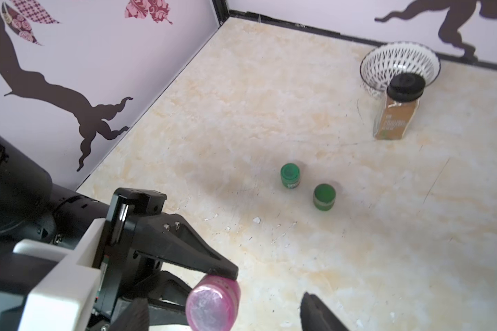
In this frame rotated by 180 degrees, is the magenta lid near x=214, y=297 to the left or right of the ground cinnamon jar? Right.
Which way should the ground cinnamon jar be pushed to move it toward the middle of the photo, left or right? Left.
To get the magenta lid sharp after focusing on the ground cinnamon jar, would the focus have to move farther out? No.
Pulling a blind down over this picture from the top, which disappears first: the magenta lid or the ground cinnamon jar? The ground cinnamon jar.
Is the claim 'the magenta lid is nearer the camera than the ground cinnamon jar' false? No.
